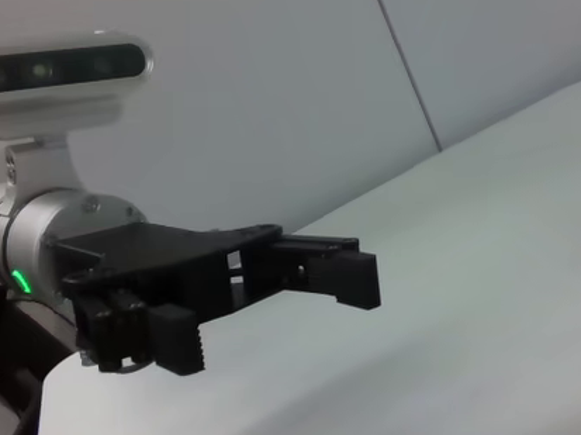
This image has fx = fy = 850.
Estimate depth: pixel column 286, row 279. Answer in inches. 14.8 in
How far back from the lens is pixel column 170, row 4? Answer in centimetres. 77.6 cm
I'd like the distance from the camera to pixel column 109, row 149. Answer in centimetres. 80.5 cm
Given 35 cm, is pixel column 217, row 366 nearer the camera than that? no
